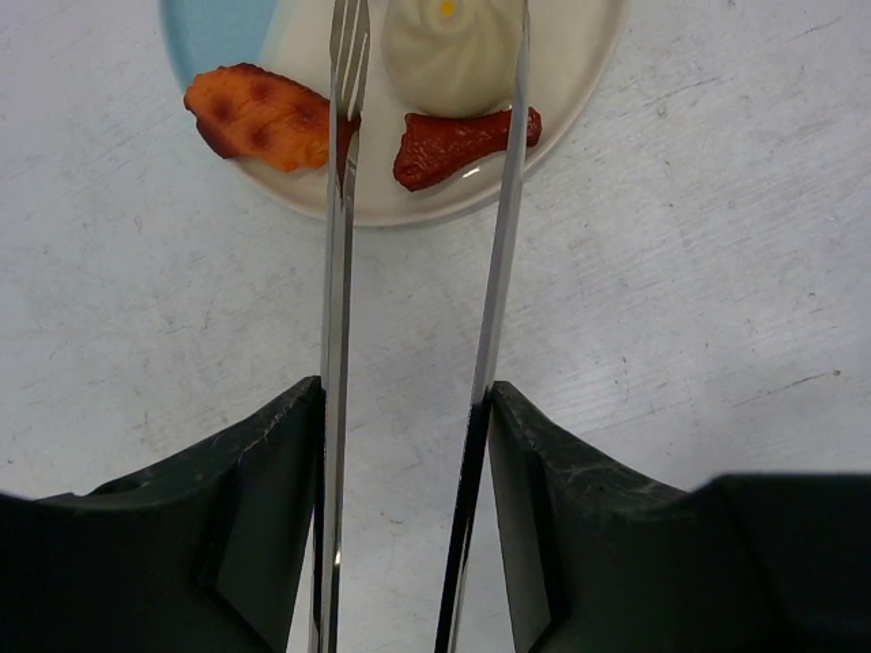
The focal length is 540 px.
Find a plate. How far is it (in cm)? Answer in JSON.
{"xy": [279, 34], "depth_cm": 24.3}
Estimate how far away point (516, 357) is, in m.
0.249
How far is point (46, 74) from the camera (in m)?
0.277
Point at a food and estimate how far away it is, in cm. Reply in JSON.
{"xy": [449, 51], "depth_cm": 19.5}
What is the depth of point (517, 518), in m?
0.098
